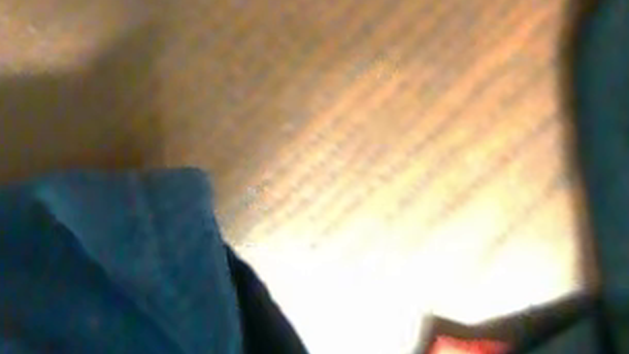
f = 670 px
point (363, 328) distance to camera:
18.5 cm.
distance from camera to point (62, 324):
17.4 cm.
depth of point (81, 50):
17.1 cm.
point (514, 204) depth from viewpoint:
17.9 cm.
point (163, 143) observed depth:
17.5 cm.
